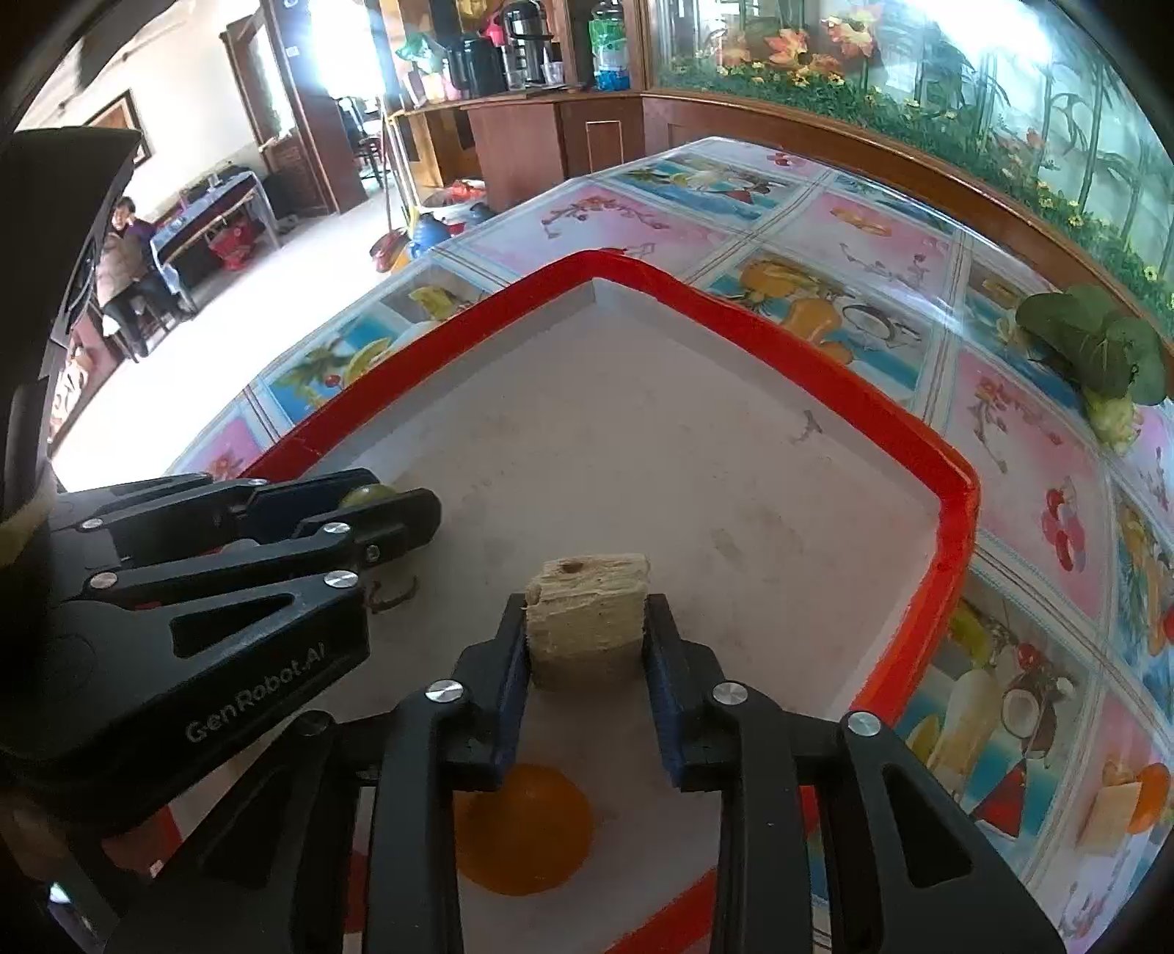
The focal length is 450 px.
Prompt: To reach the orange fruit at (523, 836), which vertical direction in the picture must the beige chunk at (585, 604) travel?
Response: down

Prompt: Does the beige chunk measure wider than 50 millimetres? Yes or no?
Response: no

